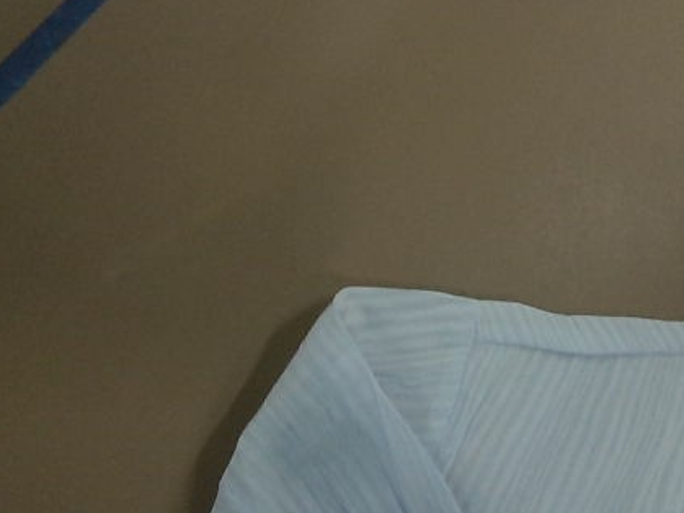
The point at [560, 138] vs the point at [119, 26]: is the first one nearer the camera? (Y/N) N
In this image, is the point at [501, 384] over 20cm away from the camera? (Y/N) Y
What depth does the camera see the point at [262, 195] at? No need to be exact. Depth: 27cm.
What's the camera's distance to the point at [619, 138]? No need to be exact. Depth: 33cm.
